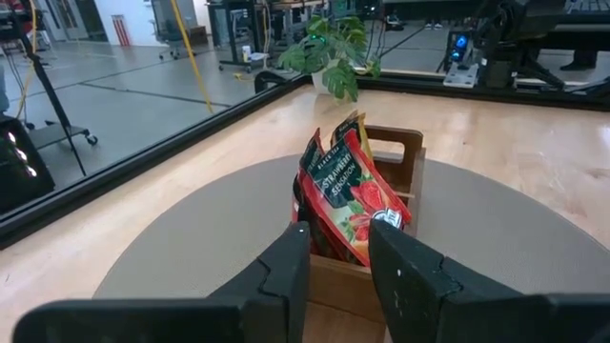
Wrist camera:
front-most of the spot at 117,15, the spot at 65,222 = The spot at 65,222
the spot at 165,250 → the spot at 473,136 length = 0.390 m
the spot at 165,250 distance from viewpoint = 0.253 m
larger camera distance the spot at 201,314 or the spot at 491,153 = The spot at 491,153
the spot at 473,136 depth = 0.411 m
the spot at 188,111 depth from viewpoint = 2.917 m
